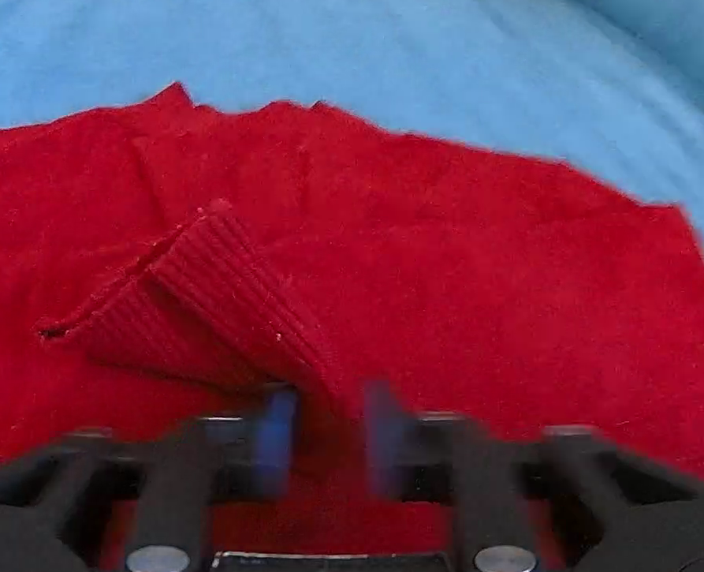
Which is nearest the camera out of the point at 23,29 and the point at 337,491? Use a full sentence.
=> Between the point at 337,491 and the point at 23,29, the nearer to the camera turns out to be the point at 337,491.
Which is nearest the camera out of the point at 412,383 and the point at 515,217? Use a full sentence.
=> Between the point at 515,217 and the point at 412,383, the nearer to the camera turns out to be the point at 412,383.
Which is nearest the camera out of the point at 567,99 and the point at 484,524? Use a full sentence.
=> Between the point at 484,524 and the point at 567,99, the nearer to the camera turns out to be the point at 484,524.
